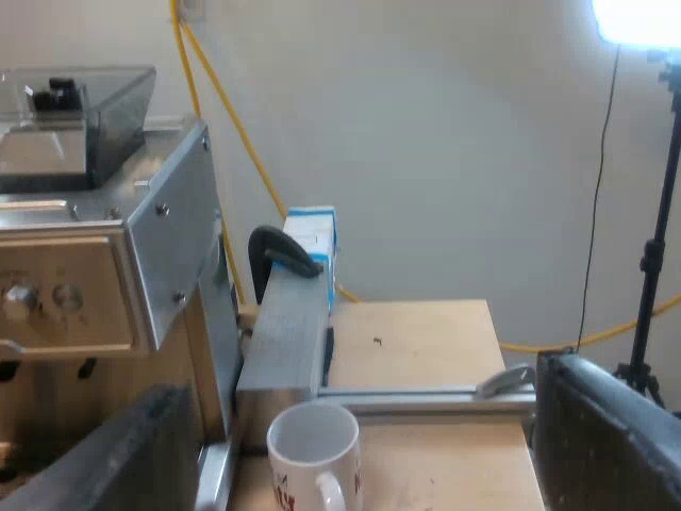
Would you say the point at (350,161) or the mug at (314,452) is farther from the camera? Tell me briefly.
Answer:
The point at (350,161) is farther.
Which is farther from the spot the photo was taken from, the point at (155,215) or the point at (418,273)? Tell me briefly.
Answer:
The more distant is the point at (418,273).
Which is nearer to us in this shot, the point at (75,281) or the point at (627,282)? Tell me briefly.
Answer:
The point at (75,281), it seems.
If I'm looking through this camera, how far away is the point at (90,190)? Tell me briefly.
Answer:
It's 46.4 cm away.
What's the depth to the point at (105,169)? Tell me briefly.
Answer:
About 47.9 cm.
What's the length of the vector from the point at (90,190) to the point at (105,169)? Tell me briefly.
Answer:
Around 2.3 cm, point to point.
